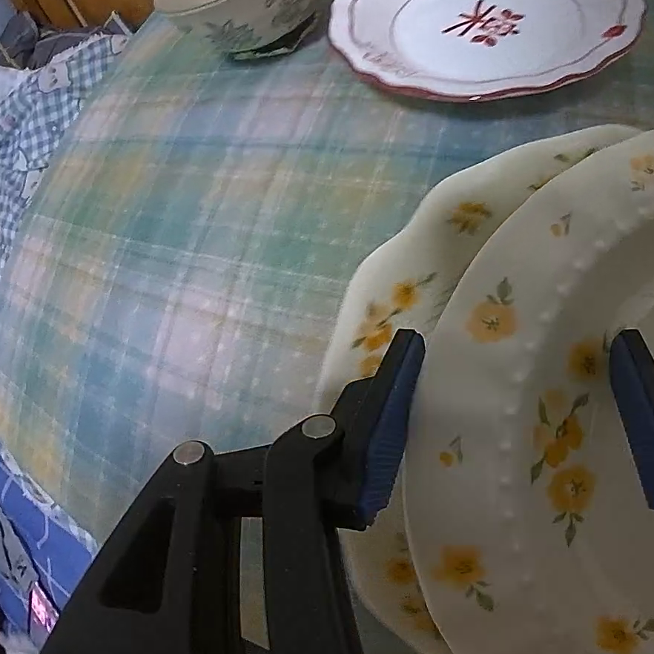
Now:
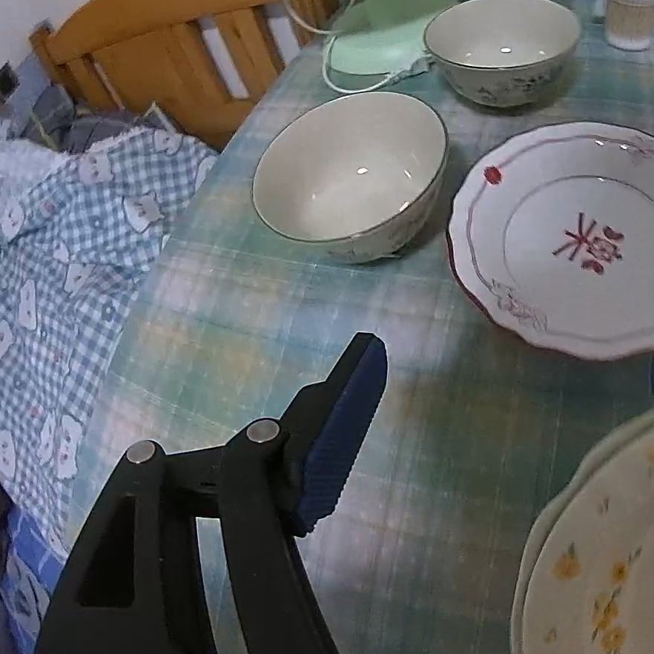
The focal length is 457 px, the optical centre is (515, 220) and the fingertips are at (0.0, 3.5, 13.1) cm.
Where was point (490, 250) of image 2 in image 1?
[374, 26]
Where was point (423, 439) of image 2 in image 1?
[277, 213]
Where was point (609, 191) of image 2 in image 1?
out of view
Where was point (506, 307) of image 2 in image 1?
[371, 59]
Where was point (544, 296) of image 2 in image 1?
[423, 57]
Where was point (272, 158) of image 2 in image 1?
out of view
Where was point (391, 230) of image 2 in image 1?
out of view
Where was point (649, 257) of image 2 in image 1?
[548, 31]
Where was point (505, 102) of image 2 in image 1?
out of view
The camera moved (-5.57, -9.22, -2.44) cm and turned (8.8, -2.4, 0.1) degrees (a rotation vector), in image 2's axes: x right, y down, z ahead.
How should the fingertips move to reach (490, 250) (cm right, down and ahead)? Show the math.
In image 1: (374, 26)
Lens distortion: too large to triangulate
Depth ~ 27.8 cm
Right of the camera = (x - centre x) * depth / focal length = (490 - 515) * 27.8 / 457 = -1.5 cm
Down from the camera = (y - centre y) * depth / focal length = (250 - 220) * 27.8 / 457 = 1.8 cm
Offset = (right, down, depth) - fingertips = (-1.5, 1.8, 27.8) - (0.0, 3.5, 13.1) = (-1.5, -1.7, 14.7) cm
Between the fingers? no
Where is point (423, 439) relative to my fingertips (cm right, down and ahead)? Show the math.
In image 1: (277, 213)
Lens distortion: too large to triangulate
Depth ~ 22.6 cm
Right of the camera ~ -5.0 cm
Down from the camera ~ 12.0 cm
Offset = (right, down, depth) - fingertips = (-5.0, 12.0, 22.6) - (0.0, 3.5, 13.1) = (-5.0, 8.5, 9.5) cm
Between the fingers? no
